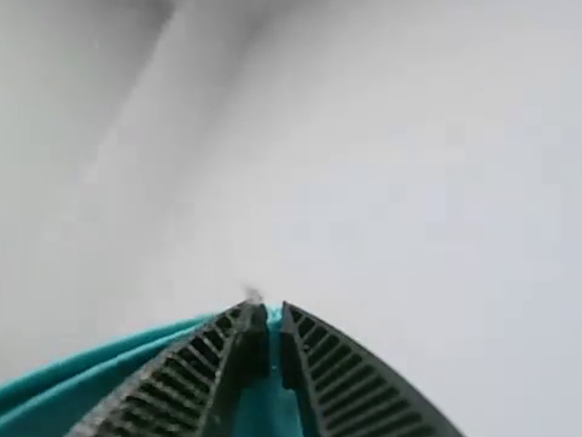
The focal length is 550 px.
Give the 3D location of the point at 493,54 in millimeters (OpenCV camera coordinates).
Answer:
(184, -149, 495)

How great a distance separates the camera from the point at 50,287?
101.8 cm

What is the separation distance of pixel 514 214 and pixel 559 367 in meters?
0.12

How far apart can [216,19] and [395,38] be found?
0.55 m

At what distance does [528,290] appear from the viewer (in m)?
0.38

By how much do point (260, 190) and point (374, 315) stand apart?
0.33m

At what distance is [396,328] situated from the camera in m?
0.46

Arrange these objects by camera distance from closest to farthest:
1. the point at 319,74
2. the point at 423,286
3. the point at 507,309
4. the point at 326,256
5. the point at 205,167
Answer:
1. the point at 507,309
2. the point at 423,286
3. the point at 326,256
4. the point at 319,74
5. the point at 205,167

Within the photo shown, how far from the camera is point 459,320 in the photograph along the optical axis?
0.41 m

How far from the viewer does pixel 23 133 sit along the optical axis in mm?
1014

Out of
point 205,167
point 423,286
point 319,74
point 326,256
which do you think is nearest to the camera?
point 423,286

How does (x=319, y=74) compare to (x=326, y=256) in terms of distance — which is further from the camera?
(x=319, y=74)

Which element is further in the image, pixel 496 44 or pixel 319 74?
pixel 319 74

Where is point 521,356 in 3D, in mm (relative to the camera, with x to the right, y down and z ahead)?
(152, 91, 360)

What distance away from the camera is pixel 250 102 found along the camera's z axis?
2.997ft

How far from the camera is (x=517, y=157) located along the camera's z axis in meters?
0.43

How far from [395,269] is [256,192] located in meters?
0.32

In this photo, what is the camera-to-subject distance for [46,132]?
1.03 metres

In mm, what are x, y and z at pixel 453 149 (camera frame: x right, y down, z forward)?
(145, -62, 488)

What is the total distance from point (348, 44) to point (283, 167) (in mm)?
185

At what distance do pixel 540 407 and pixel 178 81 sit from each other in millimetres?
903

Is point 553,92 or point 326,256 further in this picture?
point 326,256

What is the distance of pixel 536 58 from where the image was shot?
45.1 cm
